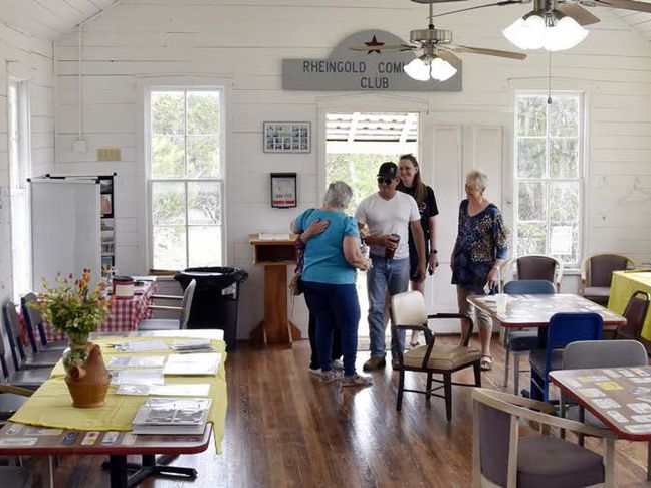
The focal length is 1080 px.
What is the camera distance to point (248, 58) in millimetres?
10172

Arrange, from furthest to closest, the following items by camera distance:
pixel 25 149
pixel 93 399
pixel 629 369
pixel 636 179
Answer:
pixel 636 179
pixel 25 149
pixel 629 369
pixel 93 399

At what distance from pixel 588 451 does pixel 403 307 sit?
2.82m

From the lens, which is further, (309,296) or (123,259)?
(123,259)

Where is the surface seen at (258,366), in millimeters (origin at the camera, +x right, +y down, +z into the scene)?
(-579, 1061, 9385)

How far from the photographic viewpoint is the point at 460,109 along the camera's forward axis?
10.4m

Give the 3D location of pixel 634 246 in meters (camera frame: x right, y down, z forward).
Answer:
(3.13, 0.03, 10.81)

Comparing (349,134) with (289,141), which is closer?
(289,141)

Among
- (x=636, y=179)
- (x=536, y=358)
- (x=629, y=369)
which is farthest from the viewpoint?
(x=636, y=179)

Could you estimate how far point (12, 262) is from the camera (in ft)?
26.9

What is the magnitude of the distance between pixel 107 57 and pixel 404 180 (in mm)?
3060

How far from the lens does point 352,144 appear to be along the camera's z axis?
15020 millimetres

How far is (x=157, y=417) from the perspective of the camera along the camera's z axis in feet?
14.8

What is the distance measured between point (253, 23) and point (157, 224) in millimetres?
2112

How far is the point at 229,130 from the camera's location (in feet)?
33.4

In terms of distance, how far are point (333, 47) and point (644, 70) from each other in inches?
123

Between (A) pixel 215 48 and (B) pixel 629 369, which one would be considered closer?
(B) pixel 629 369

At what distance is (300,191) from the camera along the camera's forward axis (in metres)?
10.3

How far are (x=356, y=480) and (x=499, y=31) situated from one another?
18.2 feet

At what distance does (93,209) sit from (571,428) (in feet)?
16.9

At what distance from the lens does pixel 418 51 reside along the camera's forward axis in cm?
1024

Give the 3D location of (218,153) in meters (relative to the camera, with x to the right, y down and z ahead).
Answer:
(-1.02, -0.87, 10.32)

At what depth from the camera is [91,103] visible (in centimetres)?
1003
